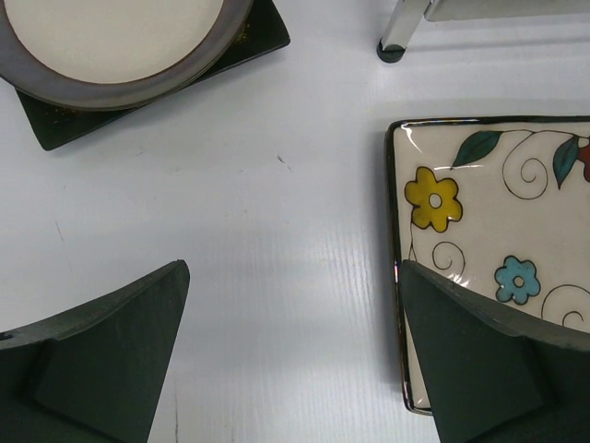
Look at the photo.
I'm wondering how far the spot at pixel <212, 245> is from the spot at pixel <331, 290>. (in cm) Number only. 10.0
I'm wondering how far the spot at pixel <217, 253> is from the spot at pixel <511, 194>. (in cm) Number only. 23.2
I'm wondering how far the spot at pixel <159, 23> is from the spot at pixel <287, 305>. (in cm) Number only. 23.9
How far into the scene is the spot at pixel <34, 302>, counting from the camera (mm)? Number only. 278
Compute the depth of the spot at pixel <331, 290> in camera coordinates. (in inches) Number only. 11.2
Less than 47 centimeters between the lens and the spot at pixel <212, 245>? Yes
